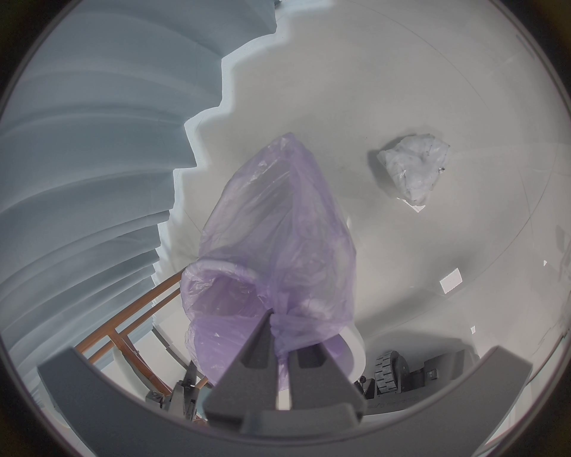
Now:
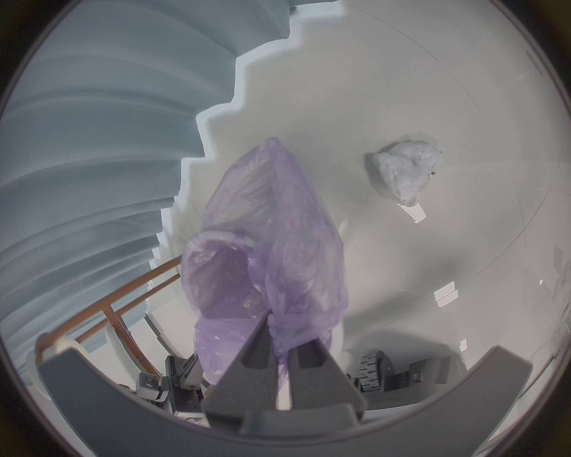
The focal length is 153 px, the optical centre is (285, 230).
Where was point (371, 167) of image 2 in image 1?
[376, 166]
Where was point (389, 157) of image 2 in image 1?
[396, 154]
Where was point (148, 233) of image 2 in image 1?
[146, 248]
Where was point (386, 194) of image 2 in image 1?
[393, 193]
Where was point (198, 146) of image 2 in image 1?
[189, 156]
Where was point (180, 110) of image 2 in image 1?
[167, 119]
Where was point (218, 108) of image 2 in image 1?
[207, 113]
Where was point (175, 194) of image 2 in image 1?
[169, 207]
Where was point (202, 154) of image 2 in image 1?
[193, 164]
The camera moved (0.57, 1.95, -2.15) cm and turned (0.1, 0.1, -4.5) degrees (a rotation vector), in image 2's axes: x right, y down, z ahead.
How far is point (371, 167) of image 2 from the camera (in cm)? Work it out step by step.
Same point in image 1: (376, 166)
Lens distortion: too large to triangulate
Depth by eye ~ 27.1 cm
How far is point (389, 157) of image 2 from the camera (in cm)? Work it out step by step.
Same point in image 1: (396, 154)
Lens distortion: too large to triangulate
Depth by eye ~ 21.3 cm
